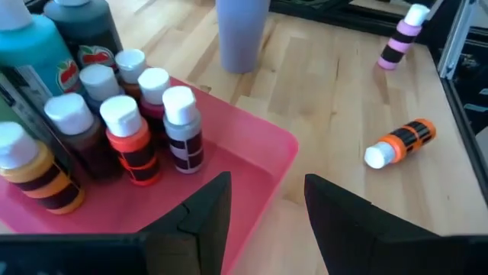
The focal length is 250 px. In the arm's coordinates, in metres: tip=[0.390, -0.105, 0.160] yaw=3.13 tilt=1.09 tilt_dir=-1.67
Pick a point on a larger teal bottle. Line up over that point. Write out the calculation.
Larger teal bottle: pixel (30, 46)
Spot straight below the gripper: (233, 267)
Error right in the picture ≈ -0.164 m
Error up in the picture ≈ 0.108 m
Picture right, in the arm's axes = (cos(yaw), sin(yaw)) = (cos(3.13), sin(3.13)) = (-1.000, 0.012)
Picture up, in the arm's axes = (-sin(yaw), cos(yaw)) = (-0.012, -1.000)
Move = error right · picture right + error up · picture up = -0.164 · (-1.000, 0.012) + 0.108 · (-0.012, -1.000) = (0.163, -0.110) m
Target = tip + move = (0.390, -0.105) + (0.163, -0.110) = (0.553, -0.215) m
Distance to move = √(0.163² + (-0.110)²) = 0.197 m
Lined up before the move (within 0.02 m)? 0.197 ≥ 0.02, so no
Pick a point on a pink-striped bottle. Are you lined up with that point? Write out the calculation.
Pink-striped bottle: pixel (405, 34)
Spot straight below the gripper: (233, 267)
Error right in the picture ≈ 0.250 m
Error up in the picture ≈ 0.321 m
Picture right, in the arm's axes = (cos(yaw), sin(yaw)) = (cos(3.13), sin(3.13)) = (-1.000, 0.012)
Picture up, in the arm's axes = (-sin(yaw), cos(yaw)) = (-0.012, -1.000)
Move = error right · picture right + error up · picture up = 0.250 · (-1.000, 0.012) + 0.321 · (-0.012, -1.000) = (-0.254, -0.318) m
Target = tip + move = (0.390, -0.105) + (-0.254, -0.318) = (0.136, -0.423) m
Distance to move = √((-0.254)² + (-0.318)²) = 0.407 m
Lined up (within 0.02 m)? 0.407 ≥ 0.02, so no
